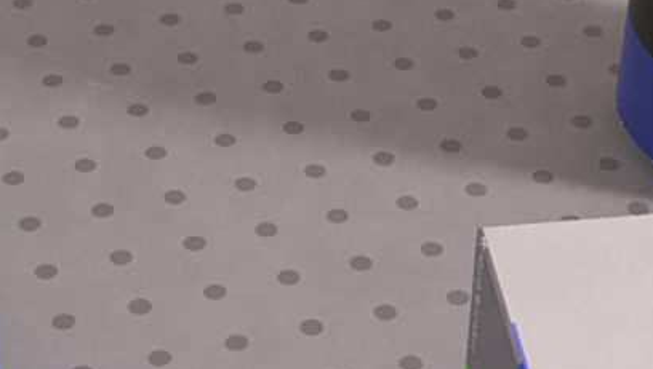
> Can you tell me whether the point at (333, 64) or the point at (546, 286) is closer to the camera?
[A] the point at (333, 64)
[B] the point at (546, 286)
B
> Which one is more distant from the lens: the point at (223, 10) or the point at (468, 365)?
[A] the point at (468, 365)
[B] the point at (223, 10)
B
> Work out how far the point at (546, 13) is from the camera's viewpoint.
[A] 327.1 cm
[B] 62.6 cm
[C] 108.7 cm
[D] 188.5 cm
B
> what depth is the point at (383, 168) at
[A] 102.5 cm
[B] 57.5 cm
[C] 18.1 cm
[D] 32.2 cm
B
